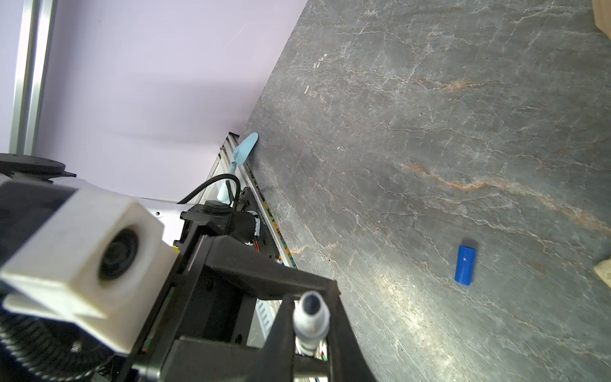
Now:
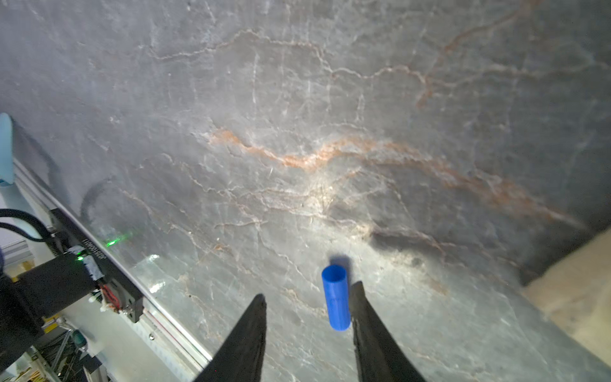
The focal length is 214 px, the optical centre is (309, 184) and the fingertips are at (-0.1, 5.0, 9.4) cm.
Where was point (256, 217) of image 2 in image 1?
[416, 211]
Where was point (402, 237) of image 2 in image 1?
[518, 234]
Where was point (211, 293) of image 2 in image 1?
[351, 259]
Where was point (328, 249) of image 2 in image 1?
[463, 236]
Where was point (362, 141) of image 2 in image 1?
[502, 181]
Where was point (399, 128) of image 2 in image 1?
[525, 179]
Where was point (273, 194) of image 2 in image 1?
[435, 200]
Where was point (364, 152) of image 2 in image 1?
[502, 187]
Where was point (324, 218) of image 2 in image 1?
[466, 217]
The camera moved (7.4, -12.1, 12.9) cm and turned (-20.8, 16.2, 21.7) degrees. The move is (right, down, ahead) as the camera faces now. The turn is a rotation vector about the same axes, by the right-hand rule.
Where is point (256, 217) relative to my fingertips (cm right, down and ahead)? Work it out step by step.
Match in image 1: (416, 211)
Lens distortion: small
Corrected for the turn = (416, 211) rotated by (20.8, -16.2, -21.7) degrees = (340, 106)
Shift in y = 106 - 217 = -111 px
Pixels from centre = 106 - 184 = -78 px
Depth = (focal length * move down - pixels from centre * move ahead) / shift = (214 * (-12.1) - (-78) * 12.9) / (-111) = (-2589.4 - (-1006.2)) / (-111) = -1583.2 / (-111) = 14.3 cm
Right of the camera = (x - centre x) * depth / focal length = (256 - 309) * 14.3 / 214 = -3.5 cm
Down from the camera = (y - centre y) * depth / focal length = (217 - 184) * 14.3 / 214 = 2.2 cm
Offset = (right, down, depth) - fingertips = (-3.5, 2.2, 14.3) - (-0.1, 5.0, 9.4) = (-3.4, -2.8, 4.9) cm
If I closed now, would that point be between the fingertips? no
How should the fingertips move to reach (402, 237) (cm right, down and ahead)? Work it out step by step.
Match in image 1: (518, 234)
Lens distortion: small
Corrected for the turn = (518, 234) rotated by (20.8, -16.2, -21.7) degrees = (419, 96)
Shift in y = 96 - 237 = -141 px
Pixels from centre = 96 - 184 = -88 px
Depth = (focal length * move down - pixels from centre * move ahead) / shift = (214 * (-12.1) - (-88) * 12.9) / (-141) = (-2589.4 - (-1135.2)) / (-141) = -1454.2 / (-141) = 10.3 cm
Right of the camera: about 4.5 cm
Down from the camera: about 2.4 cm
Offset = (right, down, depth) - fingertips = (4.5, 2.4, 10.3) - (-0.1, 5.0, 9.4) = (4.6, -2.6, 0.9) cm
If I closed now, would that point be between the fingertips? no
